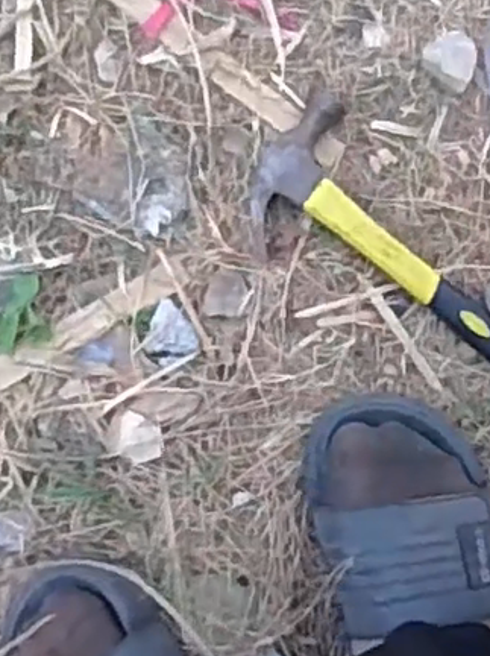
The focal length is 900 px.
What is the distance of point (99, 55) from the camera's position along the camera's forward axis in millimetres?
518

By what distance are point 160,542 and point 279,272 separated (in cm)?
17.0

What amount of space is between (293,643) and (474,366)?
0.656 ft

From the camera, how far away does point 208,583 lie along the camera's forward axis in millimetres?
520

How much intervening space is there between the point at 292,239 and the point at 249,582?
0.659 feet

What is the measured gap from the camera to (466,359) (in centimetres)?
54.0

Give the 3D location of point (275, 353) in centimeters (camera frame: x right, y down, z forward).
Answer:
(1.9, 1.5, 52.9)

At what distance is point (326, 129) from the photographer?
0.513 m

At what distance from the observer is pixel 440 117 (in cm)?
52.3

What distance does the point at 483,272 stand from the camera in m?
0.533

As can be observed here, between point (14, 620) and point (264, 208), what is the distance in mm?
276

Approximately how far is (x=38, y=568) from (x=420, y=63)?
36.9 centimetres

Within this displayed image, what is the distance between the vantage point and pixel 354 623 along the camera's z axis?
1.662 ft

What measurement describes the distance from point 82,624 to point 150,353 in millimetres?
156

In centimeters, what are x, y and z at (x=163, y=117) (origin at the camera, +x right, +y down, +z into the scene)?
(-4.6, -12.0, 51.8)

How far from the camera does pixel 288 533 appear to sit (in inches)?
21.22

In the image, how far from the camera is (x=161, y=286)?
0.524 metres

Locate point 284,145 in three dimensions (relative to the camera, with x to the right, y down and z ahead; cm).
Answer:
(2.3, -10.2, 50.1)
